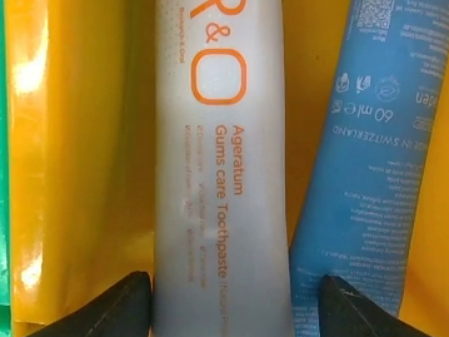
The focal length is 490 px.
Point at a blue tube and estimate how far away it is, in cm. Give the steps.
Location: (354, 226)
Edges: (322, 141), (424, 161)
Span in pixels = √((424 − 322)² + (161 − 141)²) = 104 px
Actual span ≈ 2.9 cm
Distance from the camera = focal length × actual span ÷ span in pixels = 490 × 2.9 ÷ 104 = 13.7 cm
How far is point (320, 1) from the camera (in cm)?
15.4
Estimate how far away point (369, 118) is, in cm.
13.1
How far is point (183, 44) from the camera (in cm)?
12.9
